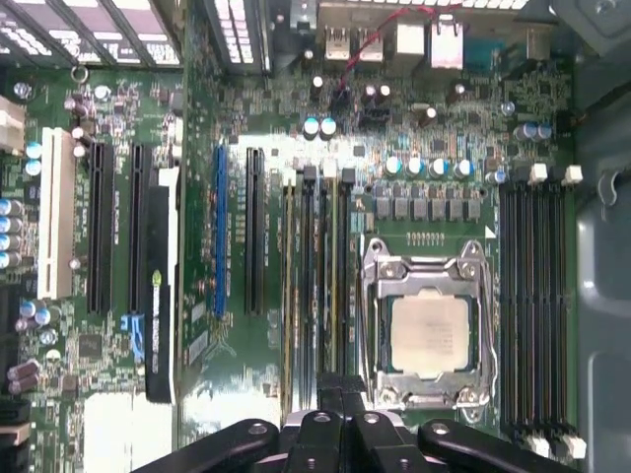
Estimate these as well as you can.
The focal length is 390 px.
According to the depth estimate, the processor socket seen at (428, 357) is 21 centimeters from the camera.
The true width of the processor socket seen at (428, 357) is 8 centimeters.
